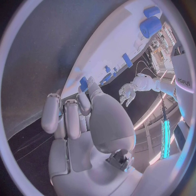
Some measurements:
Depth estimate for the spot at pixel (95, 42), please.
62 mm

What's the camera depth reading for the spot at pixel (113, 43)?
70 mm

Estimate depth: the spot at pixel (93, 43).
63 mm

